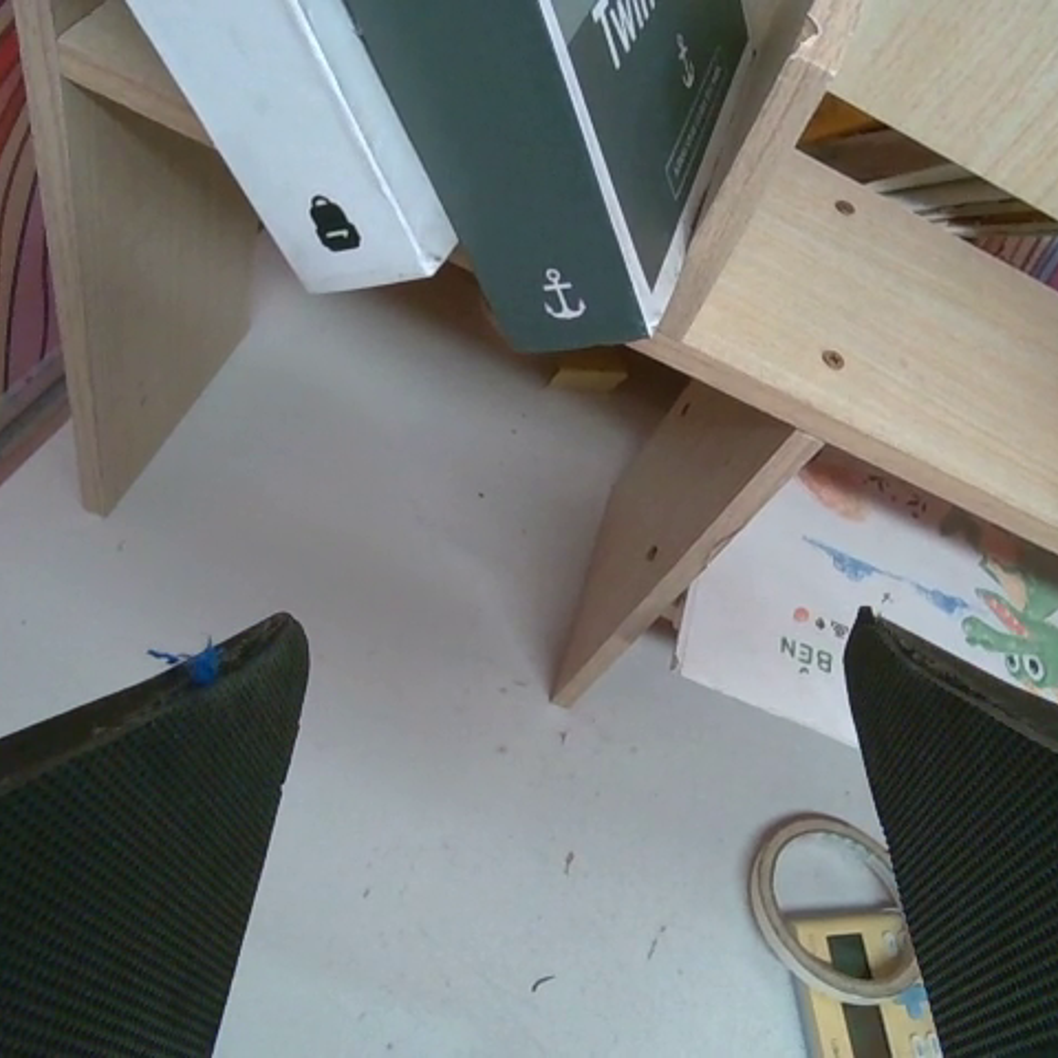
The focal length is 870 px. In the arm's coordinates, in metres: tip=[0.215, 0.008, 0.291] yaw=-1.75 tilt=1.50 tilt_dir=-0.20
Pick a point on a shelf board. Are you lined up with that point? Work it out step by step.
Shelf board: at (111, 60)
Going straight down, the gripper lands at: (332, 933)
Error right in the image ≈ -0.125 m
Error up in the image ≈ 0.166 m
Image right, in the arm's axes = (cos(yaw), sin(yaw)) = (cos(-1.75), sin(-1.75)) = (-0.178, -0.984)
Image up, in the arm's axes = (-sin(yaw), cos(yaw)) = (0.984, -0.178)
Move = error right * image right + error up * image up = -0.125 * (-0.178, -0.984) + 0.166 * (0.984, -0.178) = (0.186, 0.093) m
Target = tip + move = (0.215, 0.008) + (0.186, 0.093) = (0.401, 0.101) m
Length of the move = sqrt(0.186^2 + 0.093^2) = 0.208 m
Lined up (within 0.02 m)? 0.208 >= 0.02, so no
